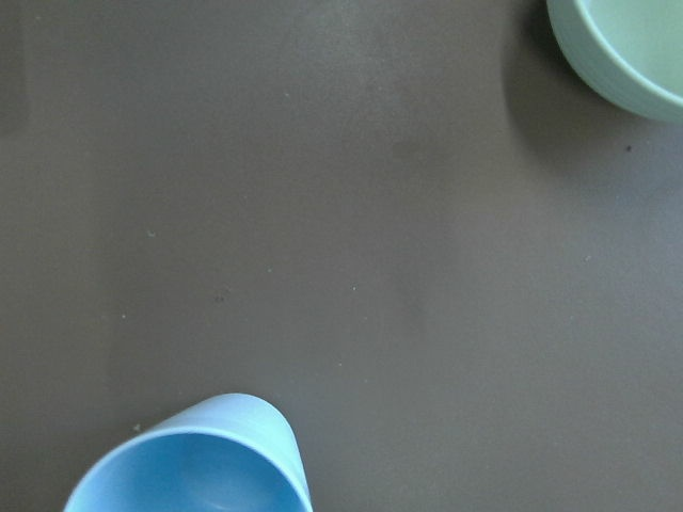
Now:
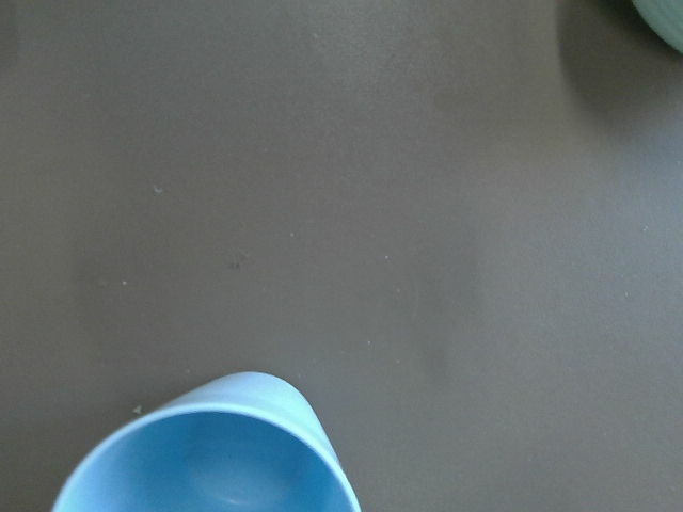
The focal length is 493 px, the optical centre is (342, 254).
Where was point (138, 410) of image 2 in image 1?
[137, 427]
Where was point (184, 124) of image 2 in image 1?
[173, 176]
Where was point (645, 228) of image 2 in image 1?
[587, 257]
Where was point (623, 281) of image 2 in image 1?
[569, 304]
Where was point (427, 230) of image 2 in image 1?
[389, 264]
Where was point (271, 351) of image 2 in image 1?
[253, 374]
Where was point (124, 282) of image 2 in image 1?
[123, 316]
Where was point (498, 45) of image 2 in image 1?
[450, 97]
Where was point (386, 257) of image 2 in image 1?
[354, 288]
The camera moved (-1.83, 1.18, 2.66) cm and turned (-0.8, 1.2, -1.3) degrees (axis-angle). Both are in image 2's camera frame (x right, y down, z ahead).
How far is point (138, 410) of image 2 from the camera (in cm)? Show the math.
Same point in image 1: (137, 427)
Lens distortion: small
Corrected for the turn = (137, 427) rotated by (0.8, -1.2, 1.3) degrees = (122, 416)
Disparity in x = 122 - 138 = -16 px
Pixels from centre = 122 - 342 = -220 px
Depth = (focal length * move right - pixels from centre * move ahead) / disparity = (493 * (-1.83) - (-220) * 2.66) / (-16) = (-902.19 - (-585.2)) / (-16) = -316.99 / (-16) = 19.8 cm
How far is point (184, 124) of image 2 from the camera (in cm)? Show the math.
Same point in image 1: (173, 176)
Lens distortion: small
Corrected for the turn = (173, 176) rotated by (0.8, -1.2, 1.3) degrees = (163, 164)
Disparity in y = 164 - 124 = 40 px
Pixels from centre = 164 - 254 = -90 px
Depth = (focal length * move down - pixels from centre * move ahead) / disparity = (493 * 1.18 - (-90) * 2.66) / 40 = (581.74 - (-239.4)) / 40 = 821.14 / 40 = 20.5 cm
